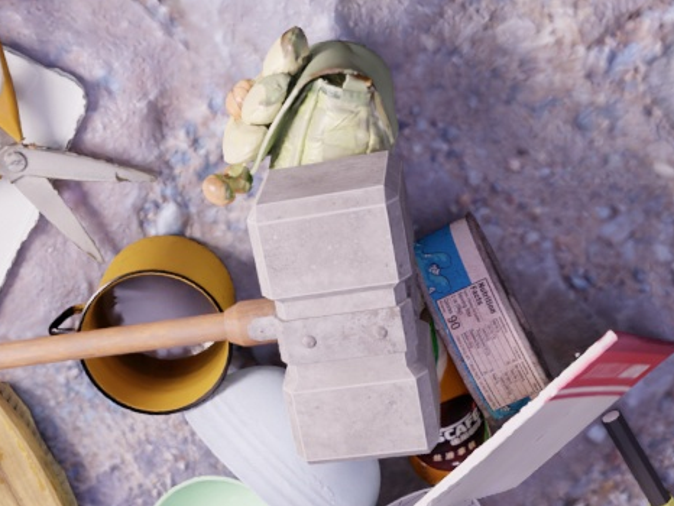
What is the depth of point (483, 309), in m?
0.824
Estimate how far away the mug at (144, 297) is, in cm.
89.9
